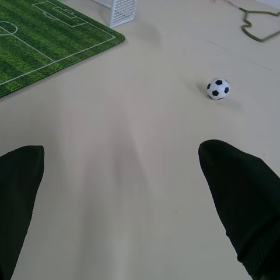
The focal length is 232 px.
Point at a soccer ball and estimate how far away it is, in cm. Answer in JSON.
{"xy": [217, 89], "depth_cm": 25.0}
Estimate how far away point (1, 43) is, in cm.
25.3
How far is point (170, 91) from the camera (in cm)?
24.9
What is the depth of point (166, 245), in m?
0.140
